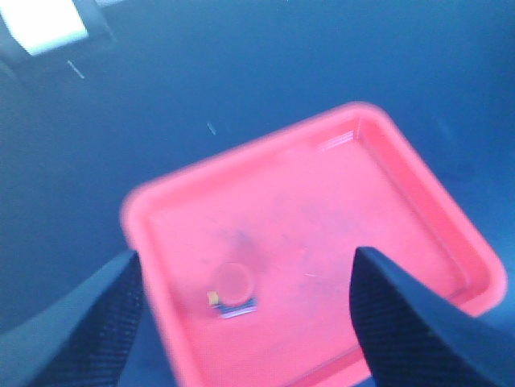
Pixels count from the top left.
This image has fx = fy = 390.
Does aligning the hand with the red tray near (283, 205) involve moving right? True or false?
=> True.
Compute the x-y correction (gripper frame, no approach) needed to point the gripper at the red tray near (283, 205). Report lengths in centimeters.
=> right: 4.7; down: 13.6
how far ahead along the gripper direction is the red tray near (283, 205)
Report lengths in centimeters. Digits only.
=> 32.7
